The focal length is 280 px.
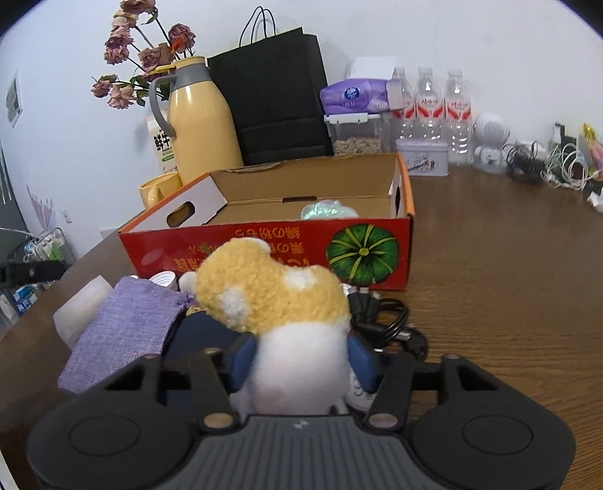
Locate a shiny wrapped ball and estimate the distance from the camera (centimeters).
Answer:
(327,210), 26.0 centimeters

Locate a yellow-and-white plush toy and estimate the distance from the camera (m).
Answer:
(278,301), 0.139 m

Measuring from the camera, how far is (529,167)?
42.2 cm

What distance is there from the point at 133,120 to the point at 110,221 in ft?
1.823

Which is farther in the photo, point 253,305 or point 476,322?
point 476,322

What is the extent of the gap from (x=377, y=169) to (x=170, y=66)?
437 mm

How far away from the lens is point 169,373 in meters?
0.082

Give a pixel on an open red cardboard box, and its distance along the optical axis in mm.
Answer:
[295, 242], 229 mm

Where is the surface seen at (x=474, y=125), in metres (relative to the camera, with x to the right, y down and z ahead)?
(0.372, -0.318, 0.461)

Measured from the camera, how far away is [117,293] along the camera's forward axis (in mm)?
239

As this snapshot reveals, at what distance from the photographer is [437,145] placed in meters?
0.447

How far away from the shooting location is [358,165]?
0.391 metres

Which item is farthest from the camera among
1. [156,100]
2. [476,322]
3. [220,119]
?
[220,119]

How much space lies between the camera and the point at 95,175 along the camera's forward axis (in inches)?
37.65

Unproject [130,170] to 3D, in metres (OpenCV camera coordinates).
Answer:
(-0.664, -0.390, 0.884)

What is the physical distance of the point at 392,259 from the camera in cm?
21.6

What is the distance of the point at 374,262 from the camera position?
0.728 feet

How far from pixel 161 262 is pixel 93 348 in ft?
0.445

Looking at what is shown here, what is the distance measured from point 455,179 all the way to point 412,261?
307 mm

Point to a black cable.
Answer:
(388,320)

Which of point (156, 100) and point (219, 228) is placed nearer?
point (219, 228)

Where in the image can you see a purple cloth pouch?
[124,324]
